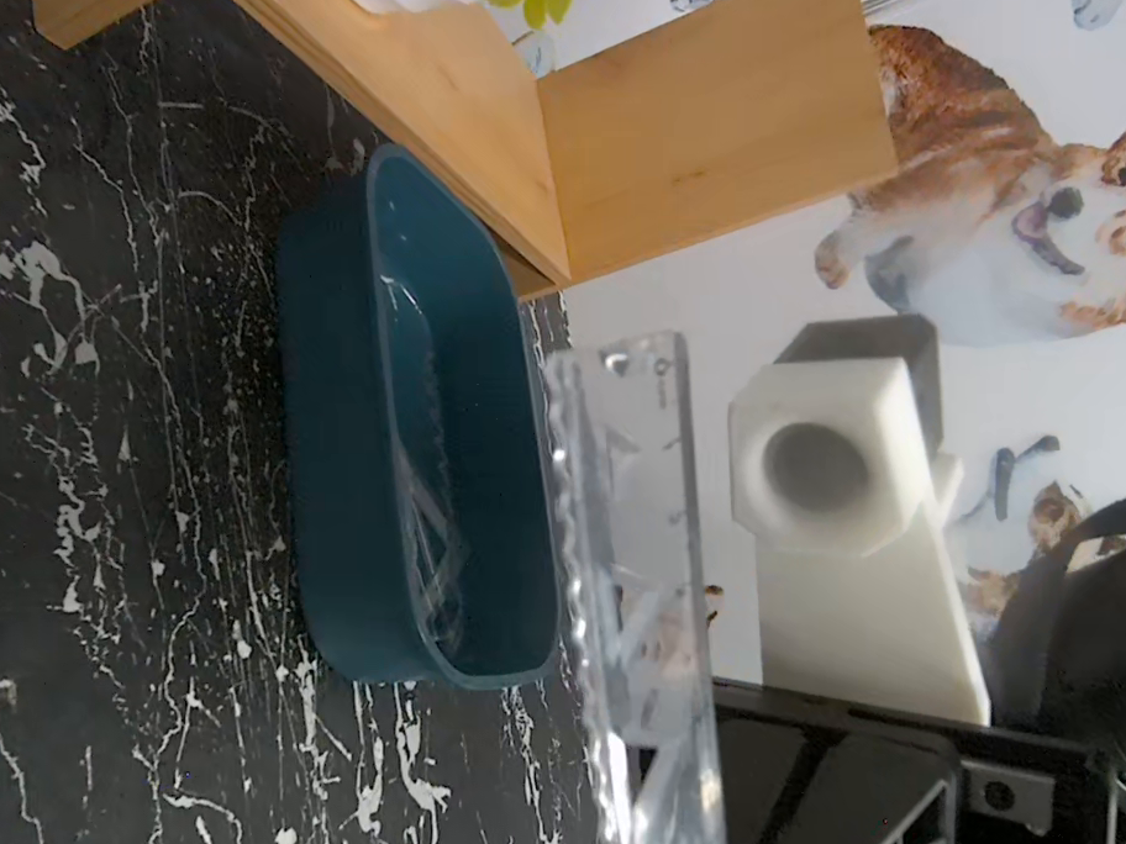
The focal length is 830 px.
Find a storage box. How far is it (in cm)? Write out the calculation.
Pixel: (315, 395)
Edge pixels: (393, 144), (433, 679)
Size in the image = sqrt((433 - 393)**2 + (679 - 144)**2) = 536 px
Actual size ~ 23.2 cm
Distance from the camera = focal length * actual size / size in the image = 830 * 23.2 / 536 = 35.9 cm
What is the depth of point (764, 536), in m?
0.189
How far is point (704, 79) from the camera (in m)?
0.561
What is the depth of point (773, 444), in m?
0.184
